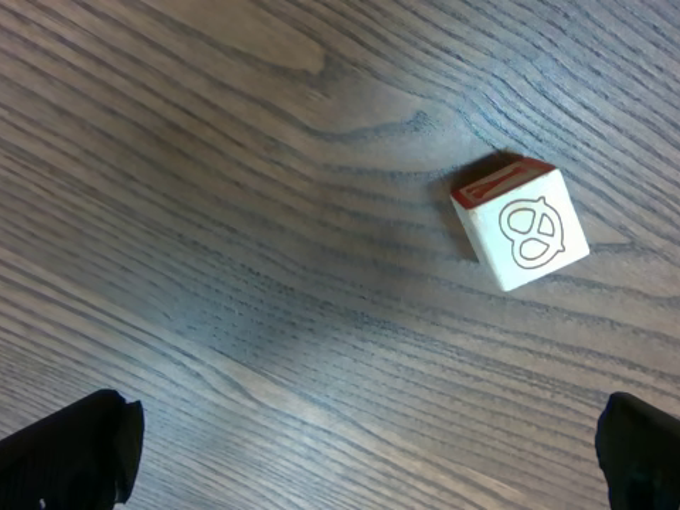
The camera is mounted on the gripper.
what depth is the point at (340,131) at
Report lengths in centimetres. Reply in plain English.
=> In camera coordinates, the point at (340,131) has a depth of 16.1 centimetres.
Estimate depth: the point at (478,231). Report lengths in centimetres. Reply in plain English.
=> Along the camera's viewing axis, the point at (478,231) is 14.0 centimetres out.
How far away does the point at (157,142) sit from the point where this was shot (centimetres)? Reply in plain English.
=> The range from the camera to the point at (157,142) is 16.5 centimetres.
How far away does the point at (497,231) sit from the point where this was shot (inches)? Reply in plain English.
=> The estimated depth of the point at (497,231) from the camera is 5.5 inches.
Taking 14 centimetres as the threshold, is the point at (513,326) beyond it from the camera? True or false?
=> true
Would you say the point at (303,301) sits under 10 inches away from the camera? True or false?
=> true
